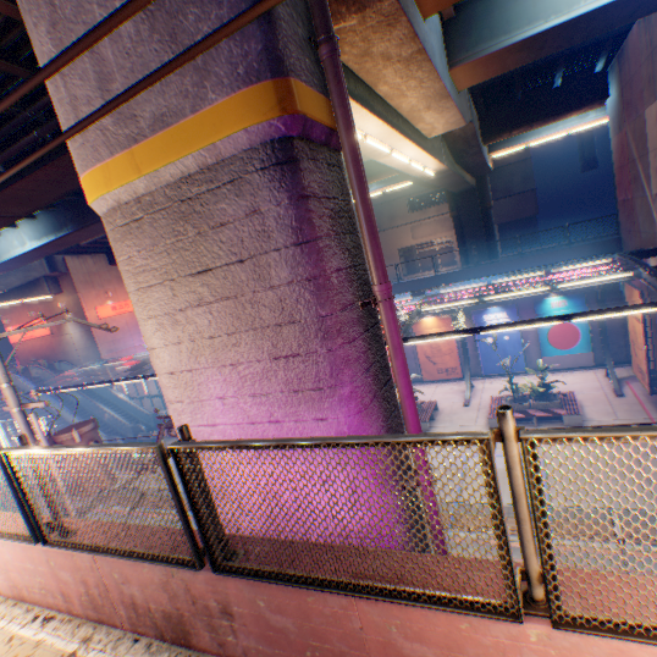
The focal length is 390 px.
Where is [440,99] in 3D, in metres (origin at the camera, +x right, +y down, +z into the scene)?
(3.14, -6.38, 10.95)

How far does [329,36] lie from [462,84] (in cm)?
1052

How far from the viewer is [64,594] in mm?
4692

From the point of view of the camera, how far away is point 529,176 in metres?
38.5

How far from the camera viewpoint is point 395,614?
2600 millimetres

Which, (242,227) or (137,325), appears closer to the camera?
(242,227)

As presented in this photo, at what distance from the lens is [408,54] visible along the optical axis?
7.98 meters

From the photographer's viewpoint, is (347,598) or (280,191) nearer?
(347,598)

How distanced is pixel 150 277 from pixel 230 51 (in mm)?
2693

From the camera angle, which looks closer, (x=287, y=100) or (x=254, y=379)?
(x=287, y=100)

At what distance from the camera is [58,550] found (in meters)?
4.46

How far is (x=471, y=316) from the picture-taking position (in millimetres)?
24064

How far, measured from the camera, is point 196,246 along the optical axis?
4.66 metres

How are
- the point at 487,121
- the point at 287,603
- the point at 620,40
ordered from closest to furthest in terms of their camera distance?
the point at 287,603
the point at 620,40
the point at 487,121

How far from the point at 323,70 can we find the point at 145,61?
1.86 meters

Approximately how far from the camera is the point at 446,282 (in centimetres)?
2439

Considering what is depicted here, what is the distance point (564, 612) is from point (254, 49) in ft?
16.2

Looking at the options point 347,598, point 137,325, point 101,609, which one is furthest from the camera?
point 137,325

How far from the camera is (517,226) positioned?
153 ft

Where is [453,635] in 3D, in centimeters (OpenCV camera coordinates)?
(81, 199, 243)

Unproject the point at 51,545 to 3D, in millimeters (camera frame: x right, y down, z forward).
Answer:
(-2992, 2358, 4337)

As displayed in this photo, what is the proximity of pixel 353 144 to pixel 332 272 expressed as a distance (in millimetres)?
1478

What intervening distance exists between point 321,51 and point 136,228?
2967 millimetres
